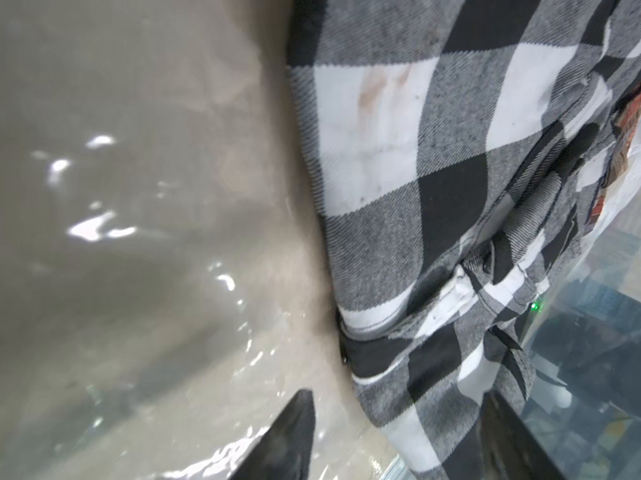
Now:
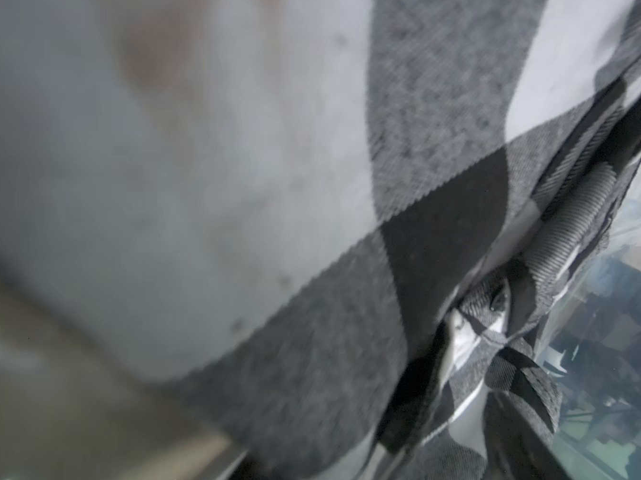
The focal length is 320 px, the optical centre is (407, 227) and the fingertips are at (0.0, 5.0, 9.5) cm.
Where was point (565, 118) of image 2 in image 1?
[524, 142]
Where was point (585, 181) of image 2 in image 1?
[541, 183]
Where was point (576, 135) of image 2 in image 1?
[534, 154]
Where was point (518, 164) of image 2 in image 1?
[494, 164]
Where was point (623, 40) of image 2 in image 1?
[551, 99]
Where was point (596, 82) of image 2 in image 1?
[542, 122]
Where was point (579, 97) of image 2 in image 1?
[532, 130]
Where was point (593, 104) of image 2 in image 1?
[542, 135]
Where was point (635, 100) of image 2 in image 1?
[574, 135]
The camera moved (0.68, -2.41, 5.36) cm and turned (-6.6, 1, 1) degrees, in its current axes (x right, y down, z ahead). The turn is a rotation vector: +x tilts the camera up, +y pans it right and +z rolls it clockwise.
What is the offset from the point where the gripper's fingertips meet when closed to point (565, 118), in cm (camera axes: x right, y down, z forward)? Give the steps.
Match in image 1: (524, 142)
Lens distortion: small
Without the rotation = (524, 142) rotated by (6.6, -1, -1) degrees = (520, 100)
Shift in x = 520 - 565 = -45 px
Pixels from centre = 520 - 407 = 113 px
Depth = (focal length * move right - pixels from centre * move ahead) / shift = (320 * 0.68 - 113 * 5.36) / (-45) = (217.6 - 605.68) / (-45) = -388.08 / (-45) = 8.6 cm
Right of the camera ≈ 4.3 cm
Down from the camera ≈ -2.7 cm
Offset = (right, down, depth) - fingertips = (4.3, -2.7, 8.6) - (0.0, 5.0, 9.5) = (4.3, -7.7, -0.9) cm
Is that point where the fingertips would close? no
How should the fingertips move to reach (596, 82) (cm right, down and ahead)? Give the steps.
Match in image 1: (542, 122)
Lens distortion: small
Without the rotation = (542, 122) rotated by (6.6, -1, -1) degrees = (539, 78)
Shift in x = 539 - 596 = -57 px
Pixels from centre = 539 - 407 = 132 px
Depth = (focal length * move right - pixels from centre * move ahead) / shift = (320 * 0.68 - 132 * 5.36) / (-57) = (217.6 - 707.52) / (-57) = -489.92 / (-57) = 8.6 cm
Right of the camera ≈ 5.1 cm
Down from the camera ≈ -3.7 cm
Offset = (right, down, depth) - fingertips = (5.1, -3.7, 8.6) - (0.0, 5.0, 9.5) = (5.1, -8.7, -0.9) cm
Is that point where the fingertips would close? no
